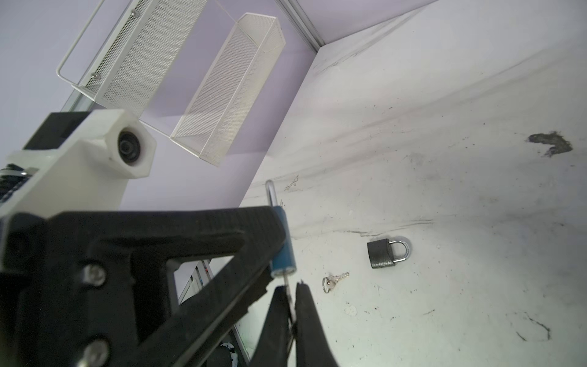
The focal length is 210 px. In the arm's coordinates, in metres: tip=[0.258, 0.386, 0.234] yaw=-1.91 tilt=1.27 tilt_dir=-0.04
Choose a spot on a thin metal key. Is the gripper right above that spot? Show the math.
Thin metal key: at (286, 283)
Where the gripper would land: (287, 295)
Error right in the picture ≈ 0.005 m
Error up in the picture ≈ 0.003 m
Picture right, in the arm's axes = (cos(yaw), sin(yaw)) = (cos(-1.91), sin(-1.91)) = (-0.333, -0.943)
Picture up, in the arm's axes = (-sin(yaw), cos(yaw)) = (0.943, -0.333)
Move = error right × picture right + error up × picture up = 0.005 × (-0.333, -0.943) + 0.003 × (0.943, -0.333) = (0.001, -0.006) m
New position = tip + move = (0.258, 0.386) + (0.001, -0.006) = (0.259, 0.380) m
Length of the move = √(0.001² + (-0.006)²) = 0.006 m
Lined up (within 0.02 m)? 0.006 < 0.02, so yes
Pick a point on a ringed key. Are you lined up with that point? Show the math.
Ringed key: at (333, 281)
Where the gripper would land: (287, 295)
Error right in the picture ≈ -0.107 m, ignoring height (the point only appears right of the landing spot because of the viewpoint)
Error up in the picture ≈ 0.061 m
Picture right, in the arm's axes = (cos(yaw), sin(yaw)) = (cos(-1.91), sin(-1.91)) = (-0.333, -0.943)
Picture up, in the arm's axes = (-sin(yaw), cos(yaw)) = (0.943, -0.333)
Move = error right × picture right + error up × picture up = -0.107 × (-0.333, -0.943) + 0.061 × (0.943, -0.333) = (0.093, 0.081) m
New position = tip + move = (0.258, 0.386) + (0.093, 0.081) = (0.351, 0.467) m
Length of the move = √(0.093² + 0.081²) = 0.123 m
Lined up (within 0.02 m)? 0.123 ≥ 0.02, so no
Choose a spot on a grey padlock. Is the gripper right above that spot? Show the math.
Grey padlock: at (382, 254)
Where the gripper would land: (287, 295)
Error right in the picture ≈ -0.021 m, ignoring height (the point only appears right of the landing spot because of the viewpoint)
Error up in the picture ≈ 0.075 m
Picture right, in the arm's axes = (cos(yaw), sin(yaw)) = (cos(-1.91), sin(-1.91)) = (-0.333, -0.943)
Picture up, in the arm's axes = (-sin(yaw), cos(yaw)) = (0.943, -0.333)
Move = error right × picture right + error up × picture up = -0.021 × (-0.333, -0.943) + 0.075 × (0.943, -0.333) = (0.078, -0.005) m
New position = tip + move = (0.258, 0.386) + (0.078, -0.005) = (0.336, 0.381) m
Length of the move = √(0.078² + (-0.005)²) = 0.078 m
Lined up (within 0.02 m)? 0.078 ≥ 0.02, so no
